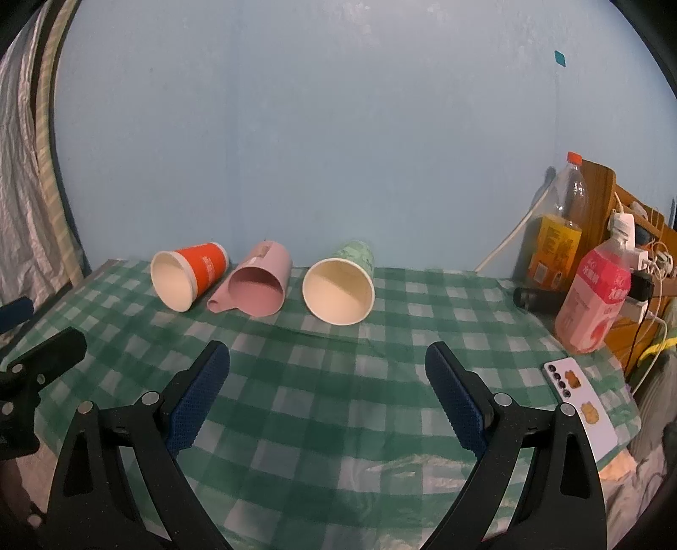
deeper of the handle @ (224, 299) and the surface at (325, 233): surface at (325, 233)
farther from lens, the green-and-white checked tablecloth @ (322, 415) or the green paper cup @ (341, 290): green paper cup
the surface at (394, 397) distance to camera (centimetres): 22.8
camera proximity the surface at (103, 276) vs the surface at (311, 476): surface at (311, 476)
